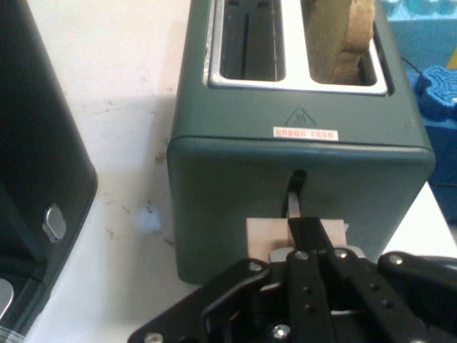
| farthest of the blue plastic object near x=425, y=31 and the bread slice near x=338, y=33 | The blue plastic object. |
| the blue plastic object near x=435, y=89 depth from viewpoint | 31.5 in. |
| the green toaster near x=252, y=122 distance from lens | 8.1 in. |
